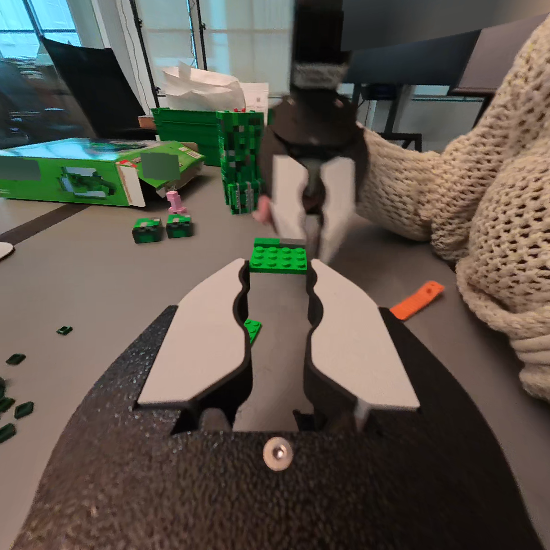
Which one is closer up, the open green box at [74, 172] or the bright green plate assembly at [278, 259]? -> bright green plate assembly
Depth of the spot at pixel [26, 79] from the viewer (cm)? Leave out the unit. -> 286.1
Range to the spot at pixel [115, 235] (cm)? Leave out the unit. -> 36.4
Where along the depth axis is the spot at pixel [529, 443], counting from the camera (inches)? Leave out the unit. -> 5.9
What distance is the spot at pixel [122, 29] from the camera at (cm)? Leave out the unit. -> 331.9
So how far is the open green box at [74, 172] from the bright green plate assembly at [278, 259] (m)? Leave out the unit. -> 0.466
